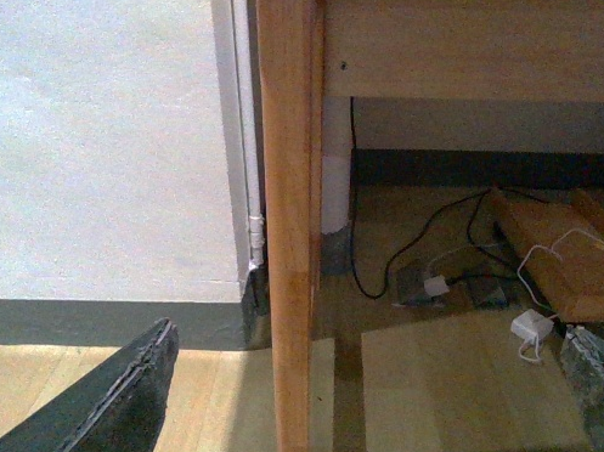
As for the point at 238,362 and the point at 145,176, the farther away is the point at 238,362.
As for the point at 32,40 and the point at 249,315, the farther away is the point at 249,315.
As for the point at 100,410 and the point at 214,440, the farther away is the point at 214,440.
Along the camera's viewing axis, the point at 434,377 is 85.9 cm out.
